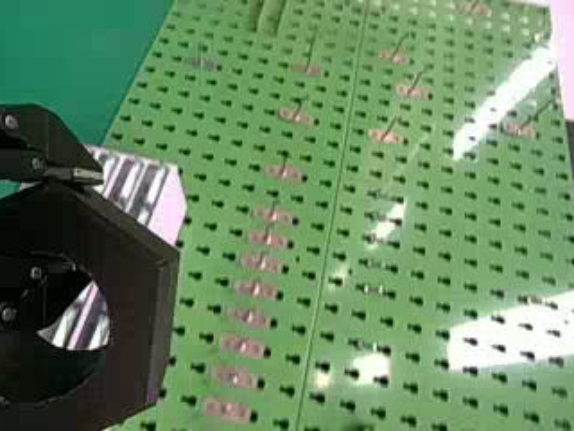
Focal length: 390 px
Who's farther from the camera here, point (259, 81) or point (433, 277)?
point (259, 81)
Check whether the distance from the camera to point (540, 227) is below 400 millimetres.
no
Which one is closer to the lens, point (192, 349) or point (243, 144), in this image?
point (192, 349)
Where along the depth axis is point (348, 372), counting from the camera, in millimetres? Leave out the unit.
661
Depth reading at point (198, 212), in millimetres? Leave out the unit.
738
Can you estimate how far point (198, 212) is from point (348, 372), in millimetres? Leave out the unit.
394
